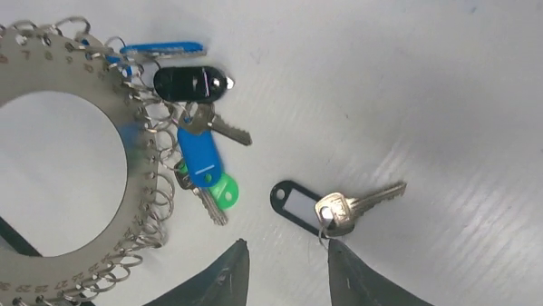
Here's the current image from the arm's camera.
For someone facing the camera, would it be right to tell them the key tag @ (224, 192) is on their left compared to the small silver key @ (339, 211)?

No

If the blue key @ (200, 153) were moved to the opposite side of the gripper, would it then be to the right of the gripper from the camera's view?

Yes

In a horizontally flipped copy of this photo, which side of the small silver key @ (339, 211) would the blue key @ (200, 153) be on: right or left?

Right

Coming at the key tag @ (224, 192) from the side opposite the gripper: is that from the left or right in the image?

Left

